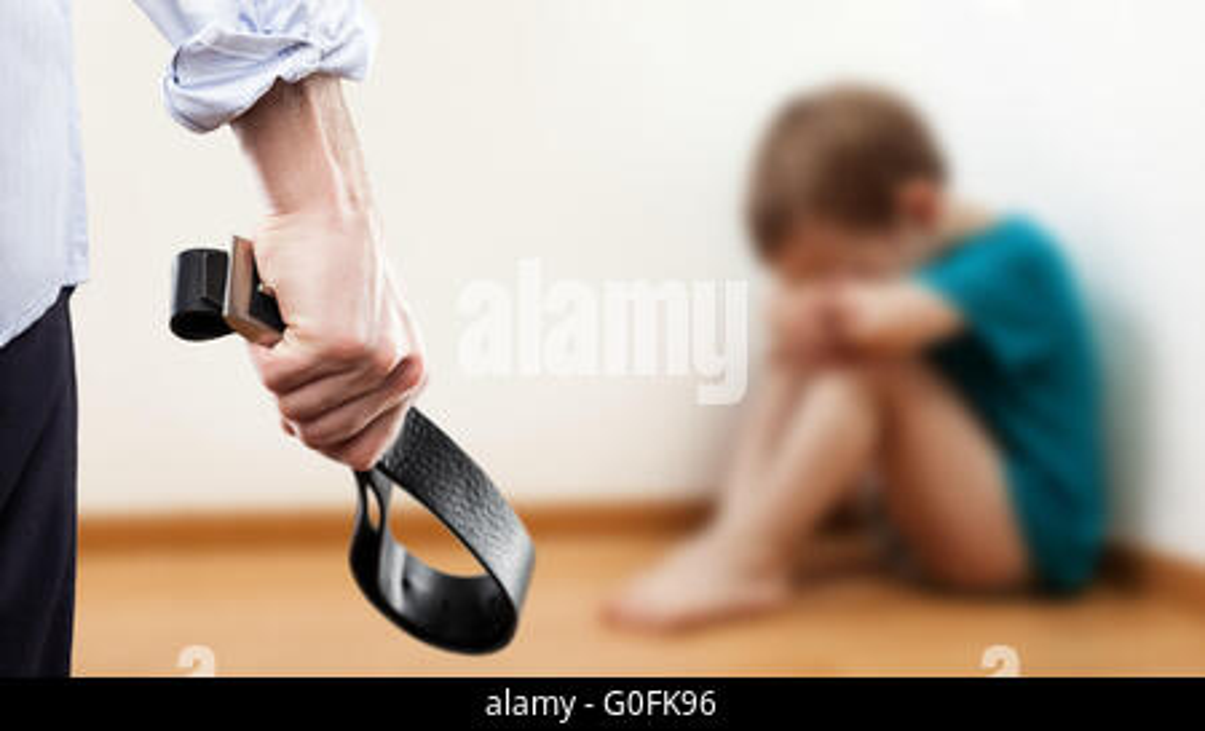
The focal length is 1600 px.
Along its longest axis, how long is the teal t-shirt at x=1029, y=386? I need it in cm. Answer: At full length, the teal t-shirt at x=1029, y=386 measures close to 41.4 cm.
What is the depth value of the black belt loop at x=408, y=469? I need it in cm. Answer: The black belt loop at x=408, y=469 is at a depth of 96.9 cm.
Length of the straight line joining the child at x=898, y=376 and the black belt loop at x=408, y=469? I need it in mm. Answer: The actual distance between the child at x=898, y=376 and the black belt loop at x=408, y=469 is close to 931 mm.
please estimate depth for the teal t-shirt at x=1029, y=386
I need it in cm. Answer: The camera sees the teal t-shirt at x=1029, y=386 at a depth of 179.9 cm.
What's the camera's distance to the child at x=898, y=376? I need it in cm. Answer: The camera is separated from the child at x=898, y=376 by 178.4 cm.
